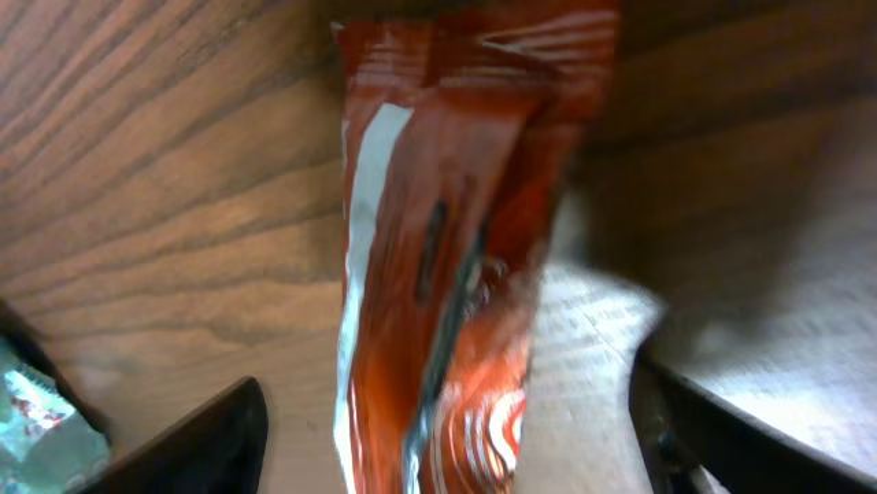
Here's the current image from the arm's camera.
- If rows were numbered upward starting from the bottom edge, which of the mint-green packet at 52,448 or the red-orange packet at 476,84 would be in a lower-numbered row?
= the mint-green packet
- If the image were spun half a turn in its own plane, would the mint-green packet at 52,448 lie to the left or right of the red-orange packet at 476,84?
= right
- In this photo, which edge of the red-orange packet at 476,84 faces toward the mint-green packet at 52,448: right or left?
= left
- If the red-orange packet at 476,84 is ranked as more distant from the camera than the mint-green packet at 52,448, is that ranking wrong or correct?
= wrong
